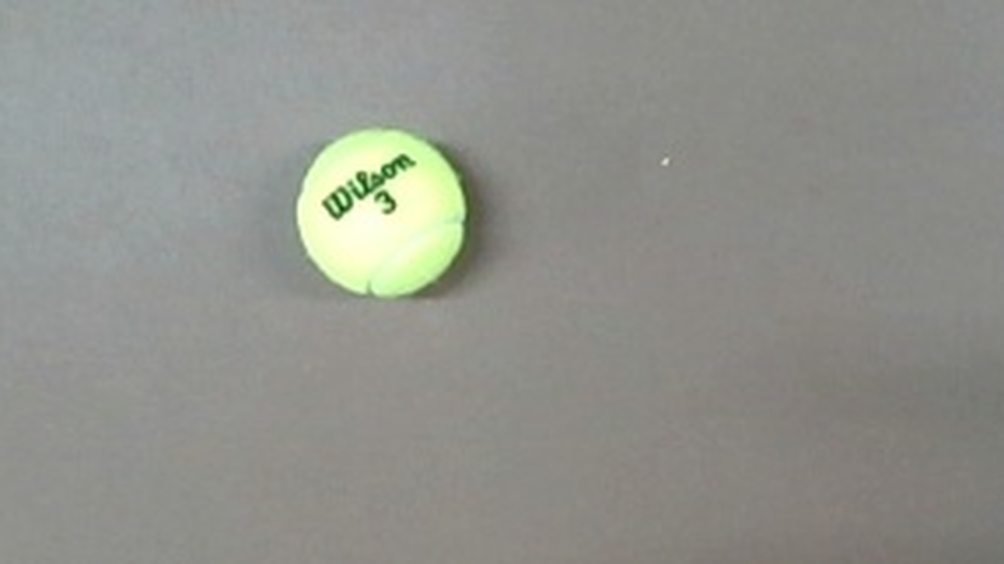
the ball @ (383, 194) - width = 6.6 cm
